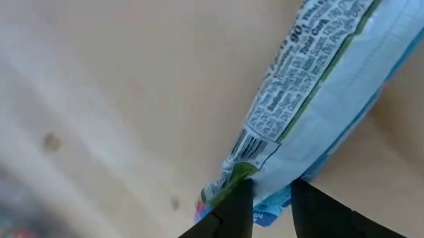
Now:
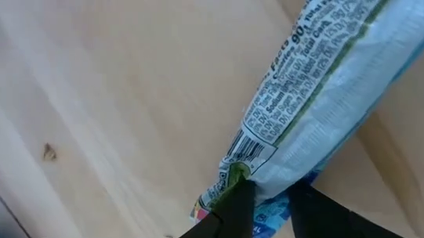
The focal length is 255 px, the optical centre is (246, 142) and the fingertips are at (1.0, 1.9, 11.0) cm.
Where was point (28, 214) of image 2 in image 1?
[50, 201]
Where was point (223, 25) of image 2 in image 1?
out of view
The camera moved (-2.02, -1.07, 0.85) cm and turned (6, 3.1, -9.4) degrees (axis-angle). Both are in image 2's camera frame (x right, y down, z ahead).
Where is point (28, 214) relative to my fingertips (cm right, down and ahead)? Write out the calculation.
Same point in image 1: (50, 201)
Lens distortion: small
Corrected for the turn = (50, 201) rotated by (-6, -3.1, 9.4) degrees = (12, 196)
Disparity in y = 196 − 214 = -18 px
Pixels from centre = 196 − 142 = 54 px
Depth = (focal length × move down − pixels from centre × move ahead) / disparity = (255 × (-1.07) − 54 × 0.85) / (-18) = (-272.85 − 45.9) / (-18) = -318.75 / (-18) = 17.7 cm
Right of the camera ≈ -15.4 cm
Down from the camera ≈ 5.0 cm
From the fingertips = (right, down, depth) − fingertips = (-15.4, 5.0, 17.7) − (1.0, 1.9, 11.0) = (-16.4, 3.1, 6.7) cm
Would the fingertips close on that exact spot? no
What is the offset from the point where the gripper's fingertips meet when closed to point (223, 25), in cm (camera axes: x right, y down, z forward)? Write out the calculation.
Same point in image 1: out of view, so can't triangulate
Estimated depth ≈ 9.0 cm
Right of the camera = (x − centre x) × depth / focal length = (223 − 246) × 9.0 / 255 = -0.8 cm
Down from the camera = (y − centre y) × depth / focal length = (25 − 142) × 9.0 / 255 = -4.1 cm
From the fingertips = (right, down, depth) − fingertips = (-0.8, -4.1, 9.0) − (1.0, 1.9, 11.0) = (-1.8, -6.0, -2.0) cm
Would the fingertips close on that exact spot? no
